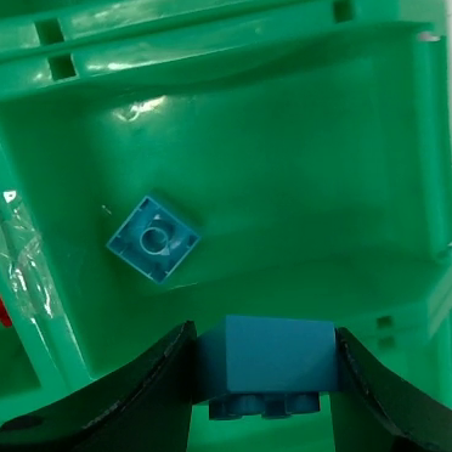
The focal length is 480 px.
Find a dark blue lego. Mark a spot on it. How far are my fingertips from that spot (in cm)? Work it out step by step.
Where the fingertips would meet: at (263, 334), depth: about 14.9 cm
Dark blue lego: at (153, 241), depth: about 22.5 cm
Forward = object depth - fingertip depth = 22.5 - 14.9 = 7.6 cm
Right of the fingertips: about -5.5 cm
Down from the fingertips: about -3.5 cm
Straight-line distance = sqrt(forward^2 + right^2 + down^2) = sqrt(7.6^2 + (-5.5)^2 + (-3.5)^2) = 10.0 cm
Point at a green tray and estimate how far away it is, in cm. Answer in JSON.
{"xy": [288, 128], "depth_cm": 23.3}
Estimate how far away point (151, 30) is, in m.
0.144
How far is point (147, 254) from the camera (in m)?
0.225
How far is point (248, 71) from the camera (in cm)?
22.1
